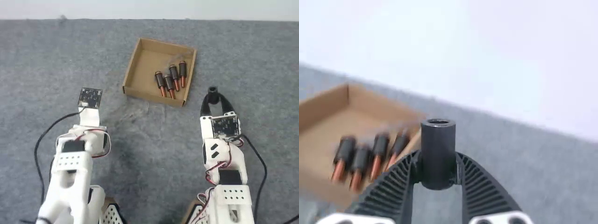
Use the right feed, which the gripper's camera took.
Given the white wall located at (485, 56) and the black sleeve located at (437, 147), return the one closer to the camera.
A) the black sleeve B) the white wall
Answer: A
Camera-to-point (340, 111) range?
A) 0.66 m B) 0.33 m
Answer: B
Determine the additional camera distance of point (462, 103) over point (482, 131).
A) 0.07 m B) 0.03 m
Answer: A
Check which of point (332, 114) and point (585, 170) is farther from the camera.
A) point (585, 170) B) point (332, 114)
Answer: A
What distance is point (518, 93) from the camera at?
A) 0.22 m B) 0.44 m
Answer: B
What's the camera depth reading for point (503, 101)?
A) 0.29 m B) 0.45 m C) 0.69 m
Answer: B
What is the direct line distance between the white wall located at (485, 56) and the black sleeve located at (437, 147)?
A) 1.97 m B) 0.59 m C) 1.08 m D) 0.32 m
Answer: D
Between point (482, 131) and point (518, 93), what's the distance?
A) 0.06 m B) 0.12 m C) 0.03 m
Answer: B
